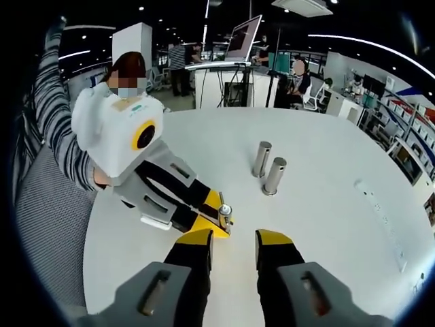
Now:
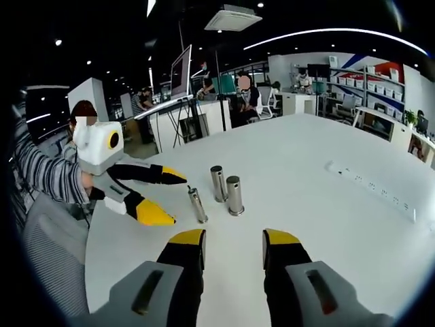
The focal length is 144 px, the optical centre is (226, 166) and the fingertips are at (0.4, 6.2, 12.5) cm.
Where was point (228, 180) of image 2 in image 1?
[275, 161]
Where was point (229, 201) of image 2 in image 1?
[266, 180]
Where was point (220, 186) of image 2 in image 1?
[262, 162]
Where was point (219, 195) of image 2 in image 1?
[257, 170]
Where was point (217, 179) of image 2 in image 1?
[263, 155]
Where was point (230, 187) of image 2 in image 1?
[274, 168]
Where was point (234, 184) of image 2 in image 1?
[280, 166]
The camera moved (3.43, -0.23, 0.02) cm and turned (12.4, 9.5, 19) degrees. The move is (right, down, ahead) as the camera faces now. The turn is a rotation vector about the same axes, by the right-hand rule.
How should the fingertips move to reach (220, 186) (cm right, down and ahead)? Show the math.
In image 1: (262, 162)
Lens distortion: small
Without the rotation = (262, 162) rotated by (-12.4, -9.5, -19) degrees = (240, 185)
Shift in x = 240 - 220 = 20 px
Pixels from centre = 240 - 226 = 14 px
Depth = (focal length × move right - pixels from centre × move ahead) / shift = (144 × 3.43 - 14 × 0.02) / 20 = (493.92 - 0.28) / 20 = 493.64 / 20 = 24.7 cm
Right of the camera = (x - centre x) × depth / focal length = (220 - 226) × 24.7 / 144 = -1.0 cm
Down from the camera = (y - centre y) × depth / focal length = (186 - 166) × 24.7 / 144 = 3.4 cm
From the fingertips = (right, down, depth) - fingertips = (-1.0, 3.4, 24.7) - (0.4, 6.2, 12.5) = (-1.4, -2.8, 12.2) cm
Between the fingers? no
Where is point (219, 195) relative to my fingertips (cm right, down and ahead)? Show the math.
In image 1: (257, 170)
Lens distortion: small
Without the rotation = (257, 170) rotated by (-12.4, -9.5, -19) degrees = (238, 194)
Shift in x = 238 - 219 = 19 px
Pixels from centre = 238 - 226 = 12 px
Depth = (focal length × move right - pixels from centre × move ahead) / shift = (144 × 3.43 - 12 × 0.02) / 19 = (493.92 - 0.24) / 19 = 493.68 / 19 = 26.0 cm
Right of the camera = (x - centre x) × depth / focal length = (219 - 226) × 26.0 / 144 = -1.3 cm
Down from the camera = (y - centre y) × depth / focal length = (195 - 166) × 26.0 / 144 = 5.2 cm
From the fingertips = (right, down, depth) - fingertips = (-1.3, 5.2, 26.0) - (0.4, 6.2, 12.5) = (-1.7, -1.0, 13.5) cm
Between the fingers? no
